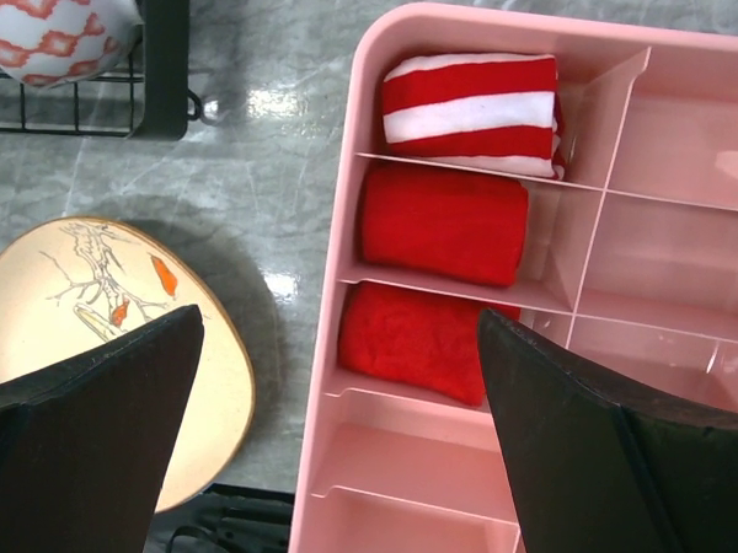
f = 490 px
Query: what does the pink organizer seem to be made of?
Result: plastic
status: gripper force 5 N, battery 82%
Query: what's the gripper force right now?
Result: 5 N
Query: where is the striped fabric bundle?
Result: it's in a compartment of the pink organizer, next to a plain red bundle.
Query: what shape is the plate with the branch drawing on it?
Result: it looks round, with a smooth curved edge.
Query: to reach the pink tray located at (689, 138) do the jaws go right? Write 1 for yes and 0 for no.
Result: 1
